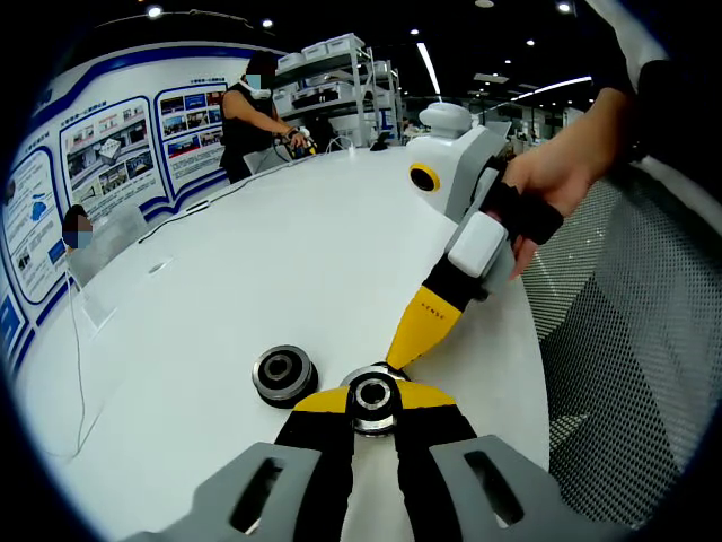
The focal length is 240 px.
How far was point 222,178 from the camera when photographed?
2.094 meters

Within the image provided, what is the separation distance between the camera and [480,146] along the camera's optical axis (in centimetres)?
13.7

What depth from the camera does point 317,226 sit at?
1.222 ft

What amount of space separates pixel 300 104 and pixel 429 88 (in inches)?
178.27

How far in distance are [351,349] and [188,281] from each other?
0.926 ft

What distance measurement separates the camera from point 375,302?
8.38 inches

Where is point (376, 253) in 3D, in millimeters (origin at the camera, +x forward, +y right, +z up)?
(282, 9, 28)

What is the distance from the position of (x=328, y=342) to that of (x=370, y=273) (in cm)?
9.4

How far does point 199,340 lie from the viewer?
0.188m

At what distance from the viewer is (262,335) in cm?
19.0

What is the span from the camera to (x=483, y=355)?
0.499ft

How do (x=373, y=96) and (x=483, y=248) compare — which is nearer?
(x=483, y=248)

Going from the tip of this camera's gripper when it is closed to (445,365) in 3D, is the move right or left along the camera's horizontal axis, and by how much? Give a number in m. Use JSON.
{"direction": "right", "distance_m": 0.049}

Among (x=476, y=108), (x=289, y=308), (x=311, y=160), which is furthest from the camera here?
(x=476, y=108)

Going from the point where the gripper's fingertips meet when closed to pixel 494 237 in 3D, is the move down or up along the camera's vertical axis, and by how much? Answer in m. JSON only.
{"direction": "up", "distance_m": 0.080}

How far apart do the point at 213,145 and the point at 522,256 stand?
9.134 ft

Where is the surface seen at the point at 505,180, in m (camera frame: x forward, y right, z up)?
(0.134, 0.094, 0.066)

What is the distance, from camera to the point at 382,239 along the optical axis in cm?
30.8

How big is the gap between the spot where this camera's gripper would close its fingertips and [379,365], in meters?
0.026

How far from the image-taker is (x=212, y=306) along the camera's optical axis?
230 mm

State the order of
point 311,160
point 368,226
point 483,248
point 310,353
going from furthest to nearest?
1. point 311,160
2. point 368,226
3. point 310,353
4. point 483,248

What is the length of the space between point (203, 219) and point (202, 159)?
6.496ft

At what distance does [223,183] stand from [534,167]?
2800 mm

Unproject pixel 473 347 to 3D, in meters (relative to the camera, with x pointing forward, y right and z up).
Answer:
(0.159, 0.077, -0.052)

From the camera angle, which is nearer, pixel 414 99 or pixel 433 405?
pixel 433 405

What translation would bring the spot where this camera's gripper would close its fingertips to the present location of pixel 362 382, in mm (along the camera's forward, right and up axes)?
(10, -7, -1)

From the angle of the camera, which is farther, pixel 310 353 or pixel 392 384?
pixel 310 353
